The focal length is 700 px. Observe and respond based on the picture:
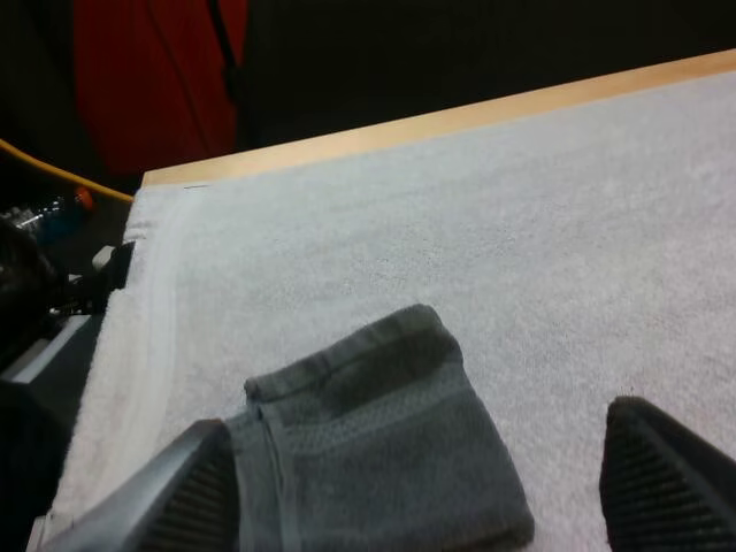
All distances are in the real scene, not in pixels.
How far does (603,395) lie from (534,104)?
432 mm

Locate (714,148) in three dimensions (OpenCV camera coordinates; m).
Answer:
(0.305, -0.127, 0.647)

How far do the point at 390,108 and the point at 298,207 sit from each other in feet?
1.748

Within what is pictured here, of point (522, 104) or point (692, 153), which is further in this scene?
point (522, 104)

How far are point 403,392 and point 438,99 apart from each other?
0.824 metres

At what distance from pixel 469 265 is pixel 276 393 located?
0.708 feet

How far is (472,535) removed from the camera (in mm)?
353

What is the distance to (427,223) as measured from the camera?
639mm

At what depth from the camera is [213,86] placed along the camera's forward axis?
1.157 metres

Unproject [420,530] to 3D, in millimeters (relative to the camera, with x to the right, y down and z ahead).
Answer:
(20, 124, 360)

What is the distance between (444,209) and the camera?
65.0 cm

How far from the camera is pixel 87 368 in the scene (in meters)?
0.559

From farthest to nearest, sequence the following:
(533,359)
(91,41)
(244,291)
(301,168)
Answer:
(91,41) > (301,168) > (244,291) > (533,359)

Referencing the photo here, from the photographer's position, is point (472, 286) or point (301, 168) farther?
point (301, 168)

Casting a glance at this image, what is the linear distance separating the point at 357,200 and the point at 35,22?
2.451 feet

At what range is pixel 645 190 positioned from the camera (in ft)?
2.023

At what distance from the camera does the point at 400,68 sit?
112.7 centimetres

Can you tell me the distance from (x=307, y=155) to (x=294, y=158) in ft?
0.048

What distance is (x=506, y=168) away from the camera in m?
0.683

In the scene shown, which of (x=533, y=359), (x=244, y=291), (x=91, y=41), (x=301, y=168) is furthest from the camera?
(x=91, y=41)

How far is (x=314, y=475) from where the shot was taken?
397mm

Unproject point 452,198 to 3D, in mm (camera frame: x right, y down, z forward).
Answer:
(67, -84, 662)
